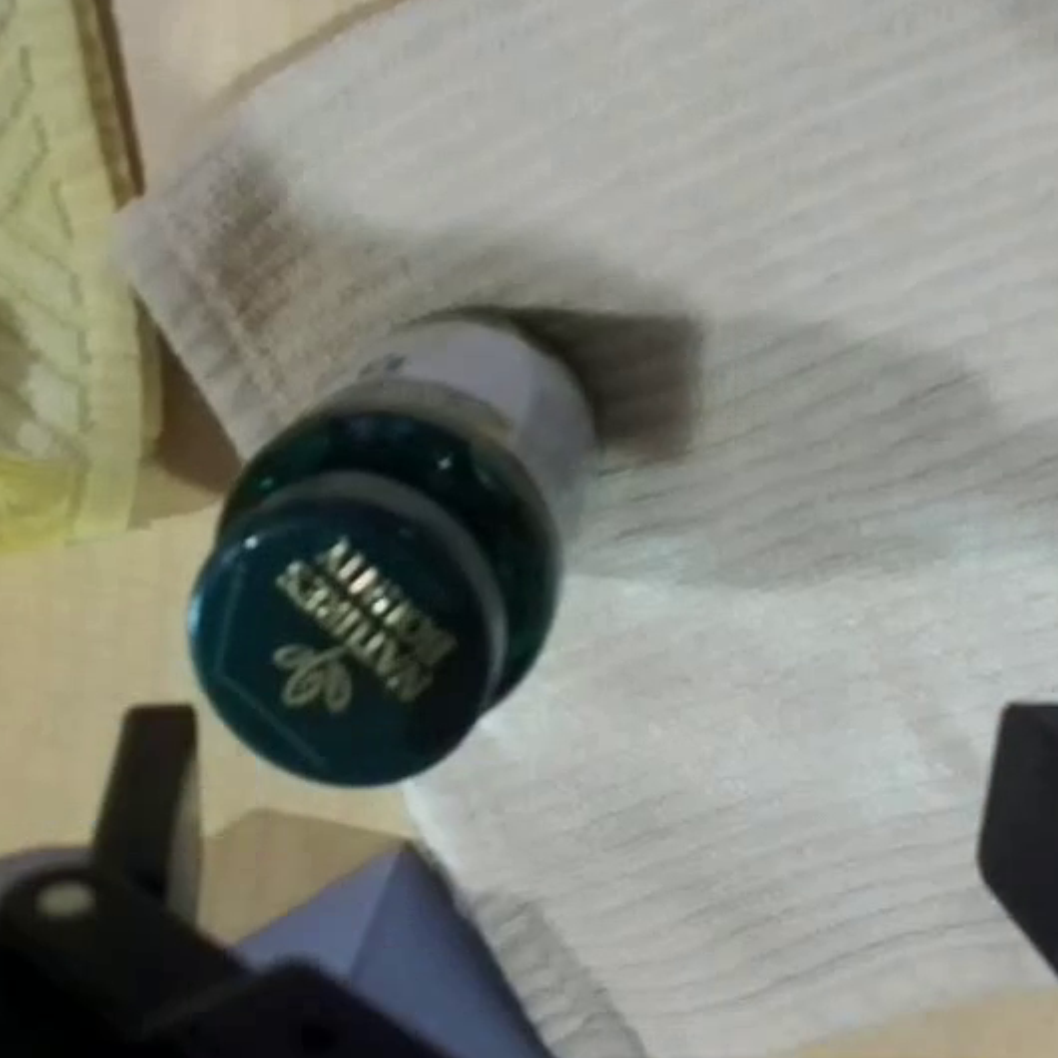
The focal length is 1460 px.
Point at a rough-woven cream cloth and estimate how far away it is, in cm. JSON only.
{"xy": [775, 130], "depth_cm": 24.3}
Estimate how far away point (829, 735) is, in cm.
28.0
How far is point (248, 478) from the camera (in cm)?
19.9
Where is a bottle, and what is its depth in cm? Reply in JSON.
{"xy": [376, 589], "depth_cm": 17.7}
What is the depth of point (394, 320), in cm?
27.2
